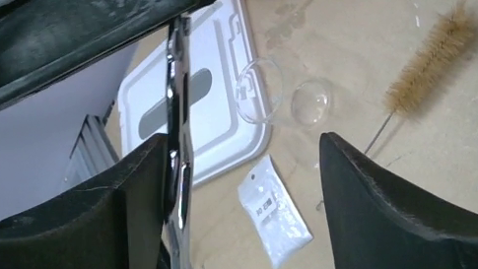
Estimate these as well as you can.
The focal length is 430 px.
[INFO] measured fingertip distance to the bristle brush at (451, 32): 226 mm
